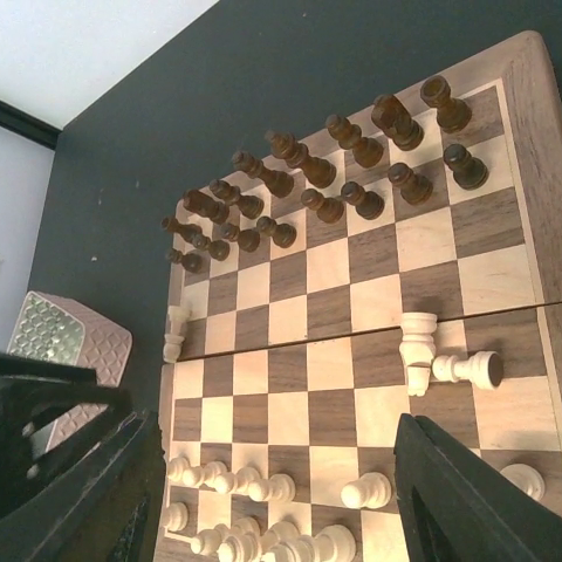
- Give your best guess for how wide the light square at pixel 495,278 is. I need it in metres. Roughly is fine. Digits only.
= 0.03
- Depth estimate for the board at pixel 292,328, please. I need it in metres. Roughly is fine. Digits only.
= 0.28
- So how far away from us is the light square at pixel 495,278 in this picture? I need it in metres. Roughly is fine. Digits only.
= 0.21
